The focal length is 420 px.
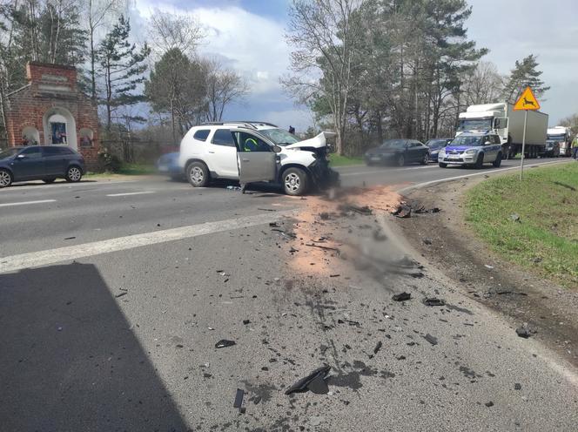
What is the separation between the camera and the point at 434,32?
42188mm

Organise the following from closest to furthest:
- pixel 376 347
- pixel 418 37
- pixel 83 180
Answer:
pixel 376 347
pixel 83 180
pixel 418 37

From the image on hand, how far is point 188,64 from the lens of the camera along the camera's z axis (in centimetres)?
3578

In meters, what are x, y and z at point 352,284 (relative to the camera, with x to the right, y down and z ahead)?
(0.73, 0.78, 4.84)

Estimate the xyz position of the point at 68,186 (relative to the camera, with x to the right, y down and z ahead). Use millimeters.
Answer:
(-7531, -995, 14430)

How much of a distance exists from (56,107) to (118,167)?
3907 millimetres

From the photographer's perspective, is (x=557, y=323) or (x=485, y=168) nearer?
(x=557, y=323)

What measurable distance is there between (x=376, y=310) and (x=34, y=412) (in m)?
2.91

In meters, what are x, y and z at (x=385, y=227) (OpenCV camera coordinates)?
(1.76, 0.22, 7.75)

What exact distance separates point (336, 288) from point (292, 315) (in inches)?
34.1

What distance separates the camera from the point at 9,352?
323 centimetres

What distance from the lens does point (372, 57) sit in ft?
112

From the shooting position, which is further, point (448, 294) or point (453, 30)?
point (453, 30)

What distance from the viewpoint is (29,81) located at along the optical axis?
19578 mm

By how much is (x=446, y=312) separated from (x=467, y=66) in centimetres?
4791

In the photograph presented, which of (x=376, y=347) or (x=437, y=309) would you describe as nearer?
(x=376, y=347)

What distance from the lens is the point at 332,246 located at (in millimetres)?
6312

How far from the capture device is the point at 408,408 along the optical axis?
2.72 m

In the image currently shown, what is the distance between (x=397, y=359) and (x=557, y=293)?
9.00 feet

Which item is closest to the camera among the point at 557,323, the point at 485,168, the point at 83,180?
the point at 557,323

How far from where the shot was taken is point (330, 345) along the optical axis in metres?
3.48

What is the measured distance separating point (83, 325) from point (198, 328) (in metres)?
1.00

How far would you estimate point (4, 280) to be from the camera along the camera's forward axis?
15.4ft
